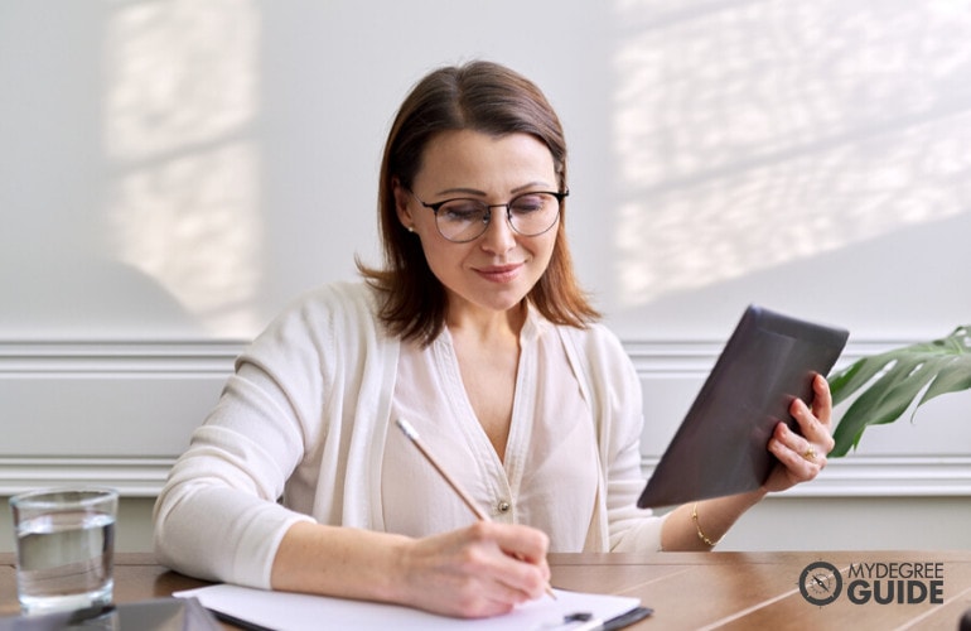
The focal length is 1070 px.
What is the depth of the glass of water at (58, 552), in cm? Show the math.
Endpoints: (64, 490), (64, 612)
Physical size ≈ 10.7 cm
Size in pixels = 612 − 490 = 122 px
Depth = focal length × physical size ÷ size in pixels = 1070 × 10.7 ÷ 122 = 93.8 cm
